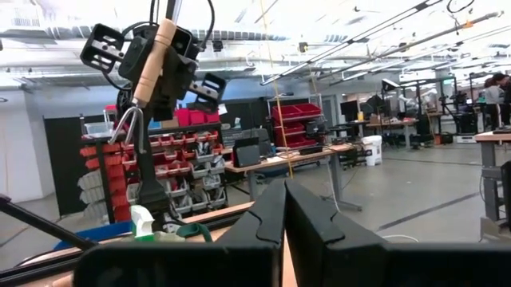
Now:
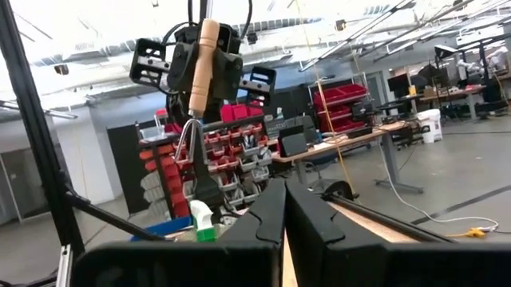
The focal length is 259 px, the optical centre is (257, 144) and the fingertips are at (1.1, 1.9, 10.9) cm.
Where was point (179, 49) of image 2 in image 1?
[136, 41]
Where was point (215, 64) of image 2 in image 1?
[167, 62]
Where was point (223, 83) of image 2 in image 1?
[172, 82]
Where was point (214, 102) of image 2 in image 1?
[163, 100]
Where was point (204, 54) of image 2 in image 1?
[156, 50]
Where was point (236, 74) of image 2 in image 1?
[188, 77]
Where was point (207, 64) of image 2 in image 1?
[158, 60]
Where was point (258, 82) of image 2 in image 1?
[208, 88]
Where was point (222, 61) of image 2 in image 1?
[174, 61]
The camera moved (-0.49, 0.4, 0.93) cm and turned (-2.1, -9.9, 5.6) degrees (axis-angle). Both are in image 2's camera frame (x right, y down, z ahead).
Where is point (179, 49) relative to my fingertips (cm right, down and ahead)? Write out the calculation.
Match in image 1: (136, 41)
Lens distortion: small
Without the rotation = (136, 41) rotated by (2.1, 9.9, -5.6) degrees = (176, 47)
Shift in x = 176 − 179 = -3 px, too small to triangulate
Depth ≈ 31.3 cm
Right of the camera ≈ -9.5 cm
Down from the camera ≈ -11.7 cm
Offset = (right, down, depth) − fingertips = (-9.5, -11.7, 31.3) − (1.1, 1.9, 10.9) = (-10.6, -13.6, 20.4) cm
If I closed now, would that point be between the fingertips? no
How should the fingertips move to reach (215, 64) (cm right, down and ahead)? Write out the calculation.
Match in image 1: (167, 62)
Lens distortion: small
Without the rotation = (167, 62) rotated by (2.1, 9.9, -5.6) degrees = (206, 62)
Shift in x = 206 − 215 = -9 px, too small to triangulate
Depth ≈ 26.8 cm
Right of the camera = (x − centre x) × depth / focal length = (215 − 257) × 26.8 / 259 = -4.3 cm
Down from the camera = (y − centre y) × depth / focal length = (64 − 144) × 26.8 / 259 = -8.3 cm
Offset = (right, down, depth) − fingertips = (-4.3, -8.3, 26.8) − (1.1, 1.9, 10.9) = (-5.4, -10.2, 15.9) cm
If I closed now, would that point be between the fingertips? no
